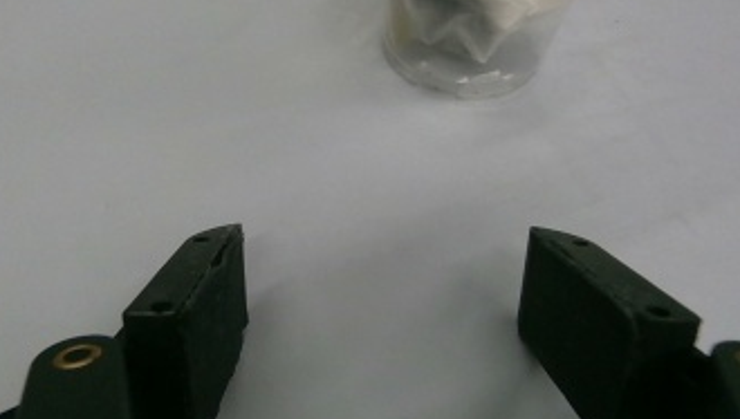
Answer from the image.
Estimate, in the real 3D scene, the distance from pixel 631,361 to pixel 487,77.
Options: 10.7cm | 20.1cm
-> 10.7cm
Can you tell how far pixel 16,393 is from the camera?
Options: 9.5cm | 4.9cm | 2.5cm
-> 9.5cm
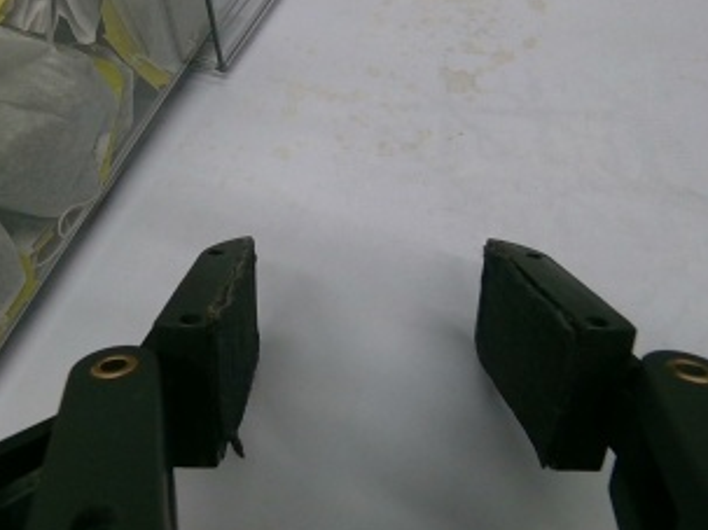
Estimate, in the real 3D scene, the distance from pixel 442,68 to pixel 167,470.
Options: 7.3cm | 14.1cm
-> 14.1cm
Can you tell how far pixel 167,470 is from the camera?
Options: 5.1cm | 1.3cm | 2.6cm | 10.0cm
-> 5.1cm
